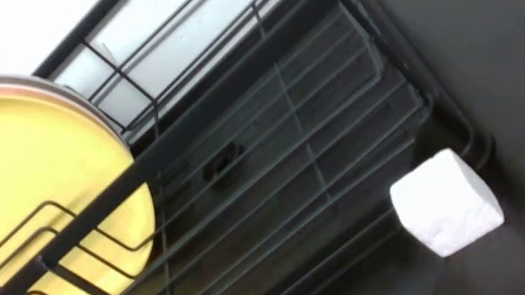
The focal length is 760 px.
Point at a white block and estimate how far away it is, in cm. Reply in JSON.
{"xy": [447, 207], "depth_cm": 36.5}
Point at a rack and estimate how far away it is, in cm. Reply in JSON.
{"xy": [272, 141], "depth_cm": 53.1}
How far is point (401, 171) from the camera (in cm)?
41.5
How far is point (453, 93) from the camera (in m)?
0.45
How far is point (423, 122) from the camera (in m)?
0.40
